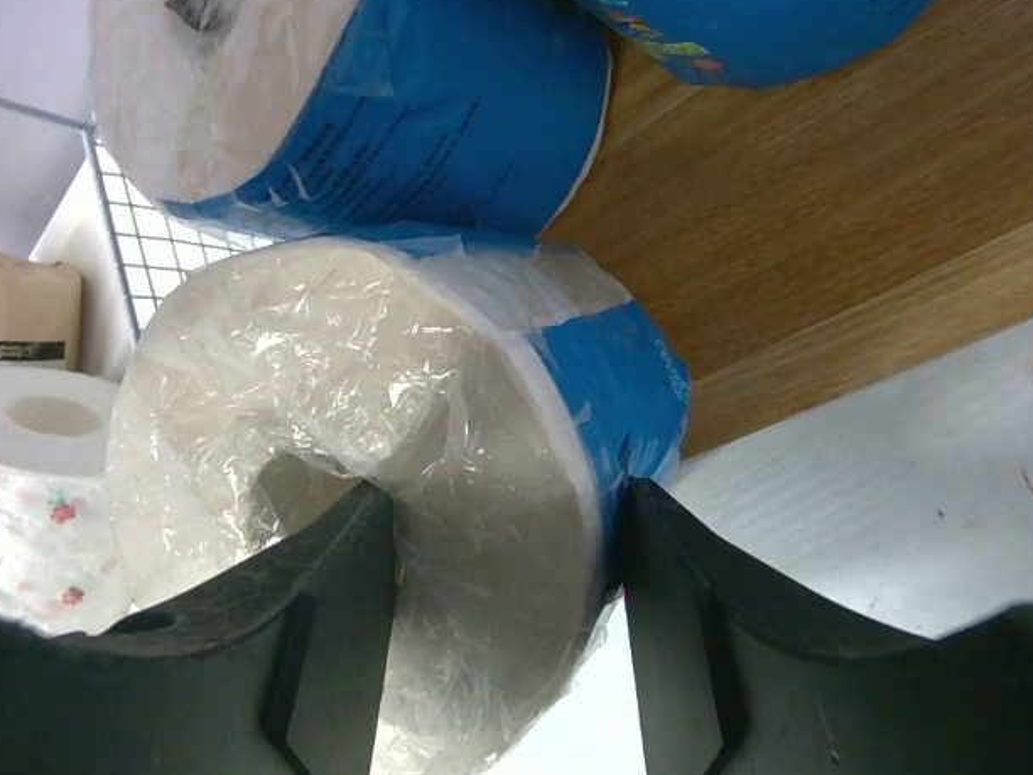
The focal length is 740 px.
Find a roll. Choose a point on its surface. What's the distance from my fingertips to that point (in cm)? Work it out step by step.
Where the fingertips would meet: pixel (507, 482), depth: about 14.9 cm
Roll: pixel (311, 110), depth: about 15.2 cm
Ahead = object depth - fingertip depth = 15.2 - 14.9 = 0.3 cm
Right of the fingertips: about -4.1 cm
Down from the fingertips: about -7.7 cm
Straight-line distance = sqrt(ahead^2 + right^2 + down^2) = sqrt(0.3^2 + (-4.1)^2 + (-7.7)^2) = 8.7 cm
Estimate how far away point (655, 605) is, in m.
0.103
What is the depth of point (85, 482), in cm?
31.7
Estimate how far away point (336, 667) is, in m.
0.092
